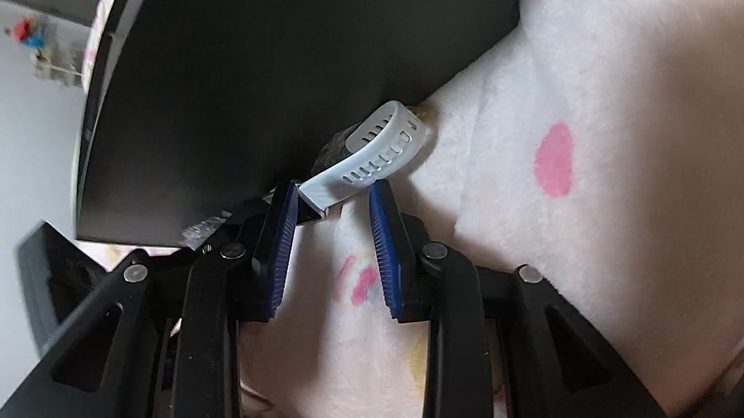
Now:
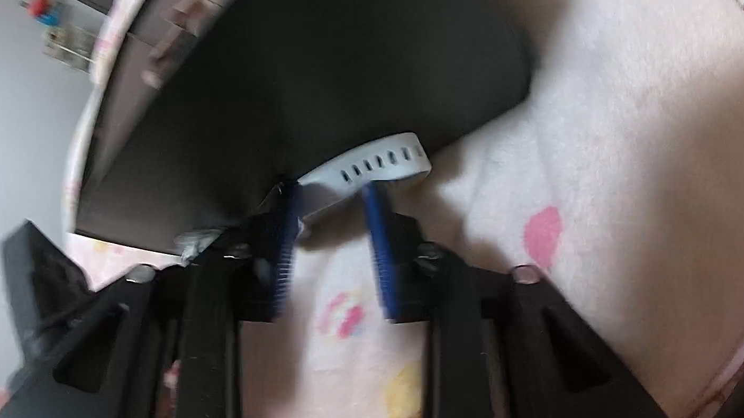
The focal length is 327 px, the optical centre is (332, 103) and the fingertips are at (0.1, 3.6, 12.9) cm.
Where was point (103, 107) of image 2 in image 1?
[87, 108]
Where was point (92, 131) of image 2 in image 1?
[82, 134]
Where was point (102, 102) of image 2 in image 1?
[87, 104]
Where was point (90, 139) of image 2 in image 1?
[81, 143]
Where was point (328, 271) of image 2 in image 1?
[335, 235]
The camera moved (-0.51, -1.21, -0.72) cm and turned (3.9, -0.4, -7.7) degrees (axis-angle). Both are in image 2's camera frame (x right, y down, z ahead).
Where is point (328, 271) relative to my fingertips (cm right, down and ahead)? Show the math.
In image 1: (335, 235)
Lens distortion: too large to triangulate
Depth by eye ≈ 13.6 cm
Right of the camera ≈ -0.2 cm
Down from the camera ≈ 7.7 cm
Offset = (right, down, depth) − fingertips = (-0.2, 7.7, 13.6) − (0.1, 3.6, 12.9) = (-0.3, 4.1, 0.7) cm
If I closed now, would that point be between the fingertips? no
